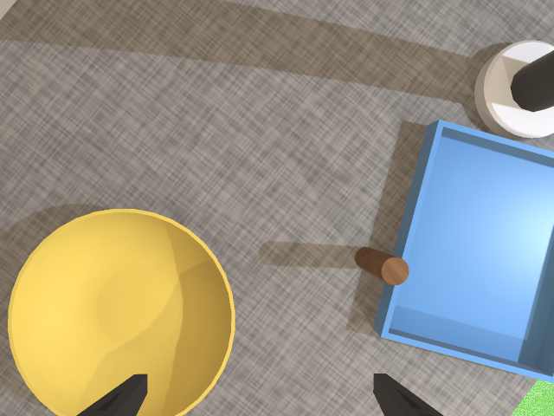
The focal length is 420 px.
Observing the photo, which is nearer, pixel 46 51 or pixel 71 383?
pixel 71 383

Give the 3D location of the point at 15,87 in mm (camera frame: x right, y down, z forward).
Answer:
(-240, -110, 384)

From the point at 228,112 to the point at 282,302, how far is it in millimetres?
184

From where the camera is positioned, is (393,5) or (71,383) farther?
(393,5)

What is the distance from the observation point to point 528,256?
39.8 centimetres

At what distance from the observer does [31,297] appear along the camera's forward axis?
35.2cm

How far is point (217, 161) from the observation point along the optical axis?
0.39m

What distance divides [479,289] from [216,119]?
0.965 ft

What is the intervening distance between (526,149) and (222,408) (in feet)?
1.19

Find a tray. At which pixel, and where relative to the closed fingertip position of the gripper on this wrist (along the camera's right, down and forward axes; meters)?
(477,253), offset (0.194, -0.014, 0.259)

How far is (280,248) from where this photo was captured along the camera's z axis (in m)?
0.39

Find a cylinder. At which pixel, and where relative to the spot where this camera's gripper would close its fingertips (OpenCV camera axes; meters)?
(383,265), offset (0.083, -0.015, 0.171)

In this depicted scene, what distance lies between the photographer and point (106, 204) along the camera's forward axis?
38.7 centimetres

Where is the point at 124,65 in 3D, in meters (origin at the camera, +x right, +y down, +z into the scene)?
(-0.141, -0.132, 0.388)

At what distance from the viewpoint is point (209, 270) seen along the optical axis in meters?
0.36

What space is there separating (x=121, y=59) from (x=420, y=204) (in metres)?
0.30

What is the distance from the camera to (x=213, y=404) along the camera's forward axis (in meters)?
0.39

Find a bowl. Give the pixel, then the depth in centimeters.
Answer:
[121, 313], 38.2 centimeters

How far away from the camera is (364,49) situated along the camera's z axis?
39.6cm
